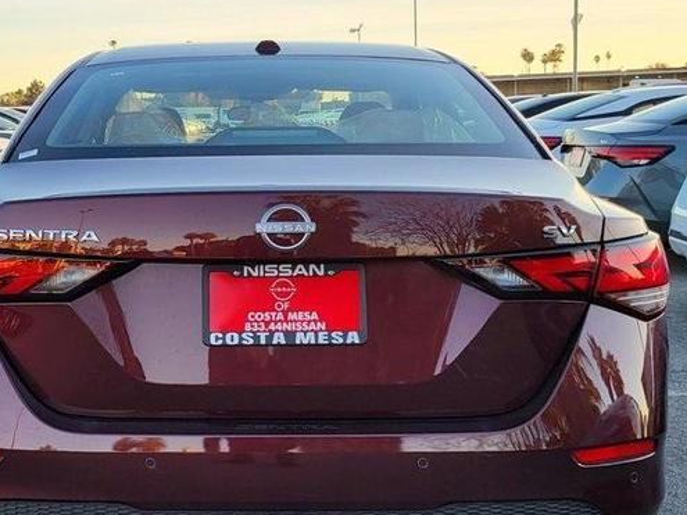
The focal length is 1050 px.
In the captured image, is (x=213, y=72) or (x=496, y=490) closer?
(x=496, y=490)

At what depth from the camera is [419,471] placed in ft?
7.18

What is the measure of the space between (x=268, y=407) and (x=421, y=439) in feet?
1.06

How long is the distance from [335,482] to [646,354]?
750 mm

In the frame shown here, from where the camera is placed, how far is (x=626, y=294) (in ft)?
7.65

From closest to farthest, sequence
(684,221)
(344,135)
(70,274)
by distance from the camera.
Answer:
(70,274), (344,135), (684,221)

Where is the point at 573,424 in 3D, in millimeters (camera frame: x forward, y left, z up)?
(2269, -481, -351)

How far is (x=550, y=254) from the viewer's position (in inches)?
88.4

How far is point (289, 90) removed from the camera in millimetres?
3258

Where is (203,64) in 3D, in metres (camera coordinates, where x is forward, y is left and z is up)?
(3.43, 0.46, 0.63)

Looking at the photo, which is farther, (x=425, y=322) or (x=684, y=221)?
(x=684, y=221)

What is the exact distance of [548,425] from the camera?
225 cm

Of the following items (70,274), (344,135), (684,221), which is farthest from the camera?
(684,221)

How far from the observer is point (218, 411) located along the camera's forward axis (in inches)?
85.2

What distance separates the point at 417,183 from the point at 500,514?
2.36 feet

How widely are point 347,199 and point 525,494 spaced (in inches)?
28.5

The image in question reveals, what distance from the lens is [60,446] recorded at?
7.03 feet

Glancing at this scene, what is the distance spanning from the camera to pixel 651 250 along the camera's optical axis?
2.39 meters

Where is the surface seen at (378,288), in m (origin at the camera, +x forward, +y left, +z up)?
(2.17, -0.07, -0.06)

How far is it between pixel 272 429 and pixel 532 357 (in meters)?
0.57

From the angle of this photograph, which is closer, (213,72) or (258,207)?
(258,207)

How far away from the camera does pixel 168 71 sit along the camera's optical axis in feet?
11.0

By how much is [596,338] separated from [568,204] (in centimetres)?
29
